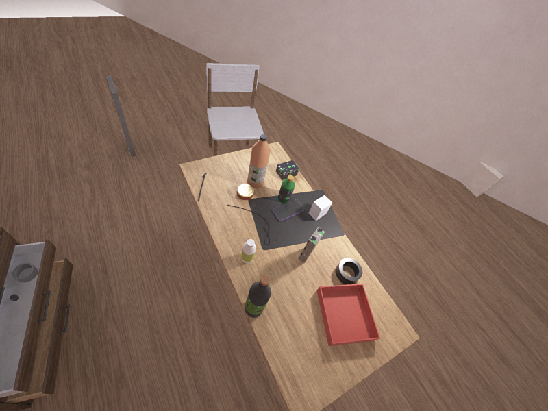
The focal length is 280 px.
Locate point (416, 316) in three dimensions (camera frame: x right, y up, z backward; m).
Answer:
(1.095, -0.849, -2.142)

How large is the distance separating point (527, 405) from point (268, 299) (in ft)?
7.36

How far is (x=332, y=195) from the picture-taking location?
2.73 metres

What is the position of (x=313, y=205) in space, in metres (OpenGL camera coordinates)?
(0.194, -0.002, -1.374)

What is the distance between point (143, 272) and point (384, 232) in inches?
80.38

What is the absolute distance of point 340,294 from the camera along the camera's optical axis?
119.9cm

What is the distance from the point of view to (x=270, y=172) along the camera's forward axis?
1555 mm

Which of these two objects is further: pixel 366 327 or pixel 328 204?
pixel 328 204

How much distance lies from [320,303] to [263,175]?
25.92 inches

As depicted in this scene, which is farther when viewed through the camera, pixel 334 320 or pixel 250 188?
pixel 250 188

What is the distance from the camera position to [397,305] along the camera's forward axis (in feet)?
7.11

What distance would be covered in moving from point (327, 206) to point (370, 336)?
587 millimetres

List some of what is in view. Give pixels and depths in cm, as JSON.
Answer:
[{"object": "box", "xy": [287, 169], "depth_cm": 151.6}, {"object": "phone", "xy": [288, 210], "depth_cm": 141.1}, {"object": "bottle", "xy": [286, 190], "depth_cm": 136.5}]

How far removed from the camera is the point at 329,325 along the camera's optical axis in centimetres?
107.3

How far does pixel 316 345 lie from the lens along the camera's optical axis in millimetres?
1065

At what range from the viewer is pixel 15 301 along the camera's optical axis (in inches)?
55.66

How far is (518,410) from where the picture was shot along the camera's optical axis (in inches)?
73.71

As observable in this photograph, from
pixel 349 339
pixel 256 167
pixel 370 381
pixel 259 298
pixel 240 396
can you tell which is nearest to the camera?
pixel 259 298
